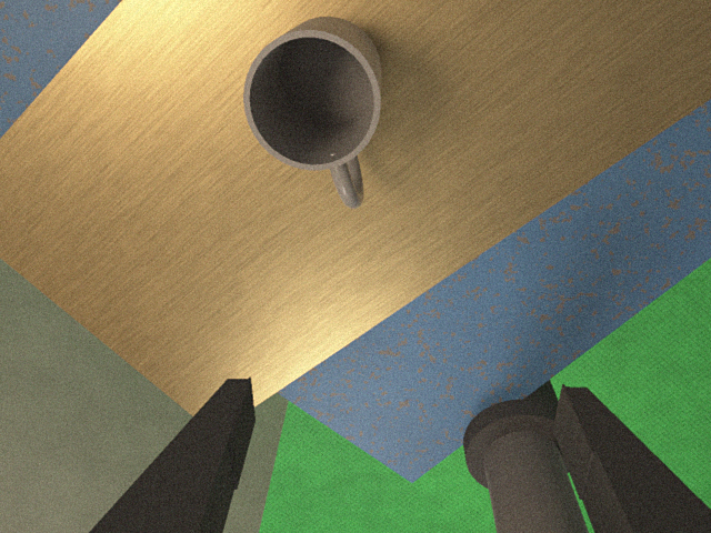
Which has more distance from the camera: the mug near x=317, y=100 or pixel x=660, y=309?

Pixel x=660, y=309.

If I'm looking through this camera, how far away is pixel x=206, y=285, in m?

0.428 meters.

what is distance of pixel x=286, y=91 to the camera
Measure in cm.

35.5 centimeters.

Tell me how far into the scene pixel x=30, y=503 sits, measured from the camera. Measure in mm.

572 millimeters.

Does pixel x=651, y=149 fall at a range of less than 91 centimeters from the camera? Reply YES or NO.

YES.

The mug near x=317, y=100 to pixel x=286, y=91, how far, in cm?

2.0 centimeters.

